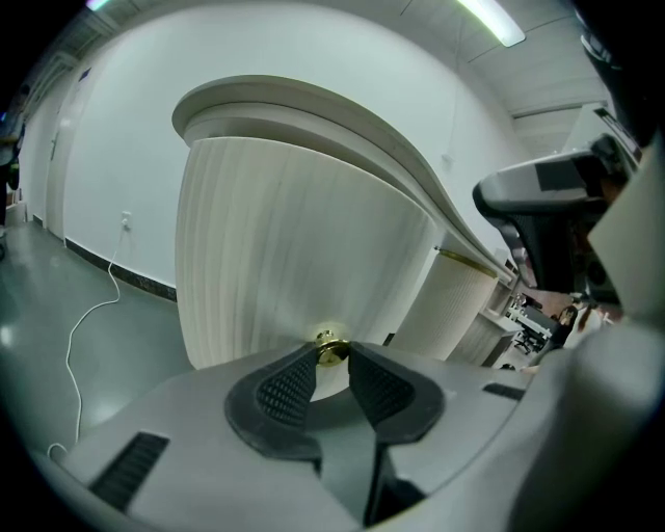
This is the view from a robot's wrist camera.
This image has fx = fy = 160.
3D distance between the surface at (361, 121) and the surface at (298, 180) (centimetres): 6.8
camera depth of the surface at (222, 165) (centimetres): 8.1
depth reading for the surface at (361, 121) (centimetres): 9.1
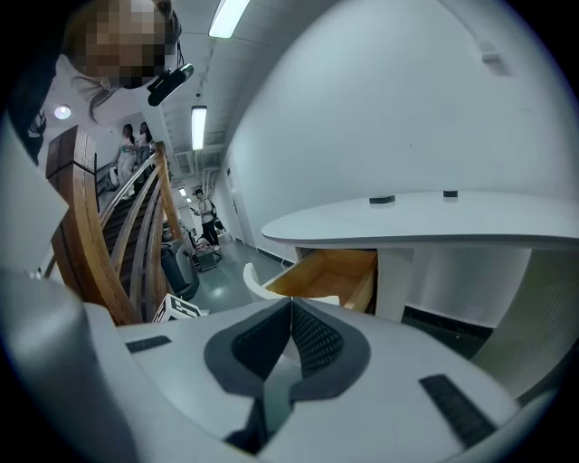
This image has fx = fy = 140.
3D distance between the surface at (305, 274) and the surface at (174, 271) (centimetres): 166.8
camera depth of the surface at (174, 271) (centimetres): 127.7
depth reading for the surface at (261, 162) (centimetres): 154.2
